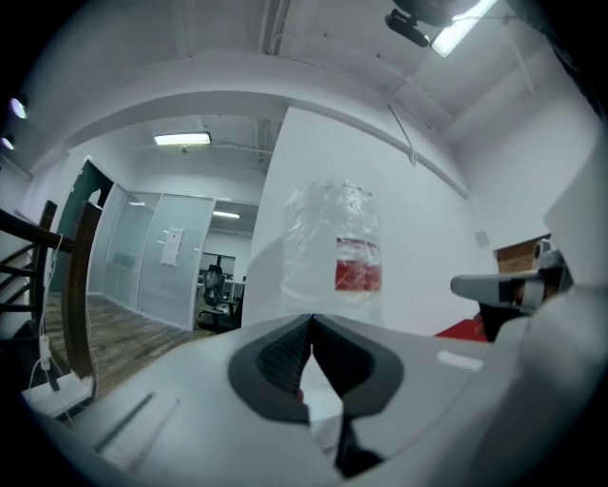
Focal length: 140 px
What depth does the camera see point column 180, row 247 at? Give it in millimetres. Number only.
1910
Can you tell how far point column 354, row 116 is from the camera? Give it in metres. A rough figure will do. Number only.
0.77
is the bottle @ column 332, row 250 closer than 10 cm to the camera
no
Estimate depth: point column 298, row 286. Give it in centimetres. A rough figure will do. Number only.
28
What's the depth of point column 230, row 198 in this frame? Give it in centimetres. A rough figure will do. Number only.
227
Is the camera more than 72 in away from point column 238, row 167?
yes
